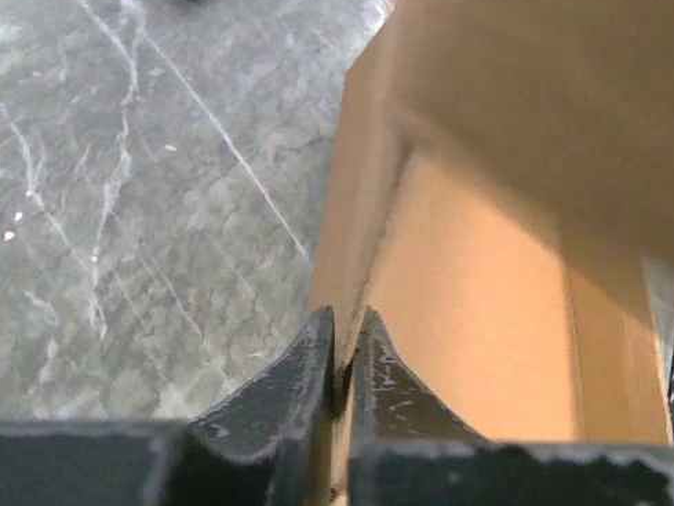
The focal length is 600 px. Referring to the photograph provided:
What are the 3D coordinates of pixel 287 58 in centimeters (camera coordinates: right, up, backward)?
(-3.3, 13.1, -40.3)

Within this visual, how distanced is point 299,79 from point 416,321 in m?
0.194

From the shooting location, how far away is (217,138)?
0.343 meters

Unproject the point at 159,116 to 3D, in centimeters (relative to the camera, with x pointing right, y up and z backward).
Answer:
(-9.7, 7.5, -33.3)

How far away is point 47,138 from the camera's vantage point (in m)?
0.298

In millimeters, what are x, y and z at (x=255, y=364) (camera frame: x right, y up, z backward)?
(-38, -53, -284)

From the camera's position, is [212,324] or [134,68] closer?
[212,324]

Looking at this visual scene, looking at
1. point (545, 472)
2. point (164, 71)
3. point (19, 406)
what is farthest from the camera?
point (164, 71)

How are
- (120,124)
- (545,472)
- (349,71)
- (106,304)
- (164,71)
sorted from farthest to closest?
(349,71)
(164,71)
(120,124)
(106,304)
(545,472)

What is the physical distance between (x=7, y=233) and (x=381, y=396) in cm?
23.5

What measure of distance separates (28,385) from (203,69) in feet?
0.687

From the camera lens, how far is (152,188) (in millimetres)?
309

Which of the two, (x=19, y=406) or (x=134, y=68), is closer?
(x=19, y=406)

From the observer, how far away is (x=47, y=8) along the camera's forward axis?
33.9cm

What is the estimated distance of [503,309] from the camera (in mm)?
297

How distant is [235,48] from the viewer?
38.6 cm

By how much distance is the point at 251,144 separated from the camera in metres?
0.351

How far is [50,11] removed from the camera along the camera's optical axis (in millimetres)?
339

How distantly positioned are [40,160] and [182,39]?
0.416ft

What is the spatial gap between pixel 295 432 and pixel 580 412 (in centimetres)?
24.1

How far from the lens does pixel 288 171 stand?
1.158ft

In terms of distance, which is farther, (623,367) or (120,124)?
(120,124)

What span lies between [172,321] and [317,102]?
184mm
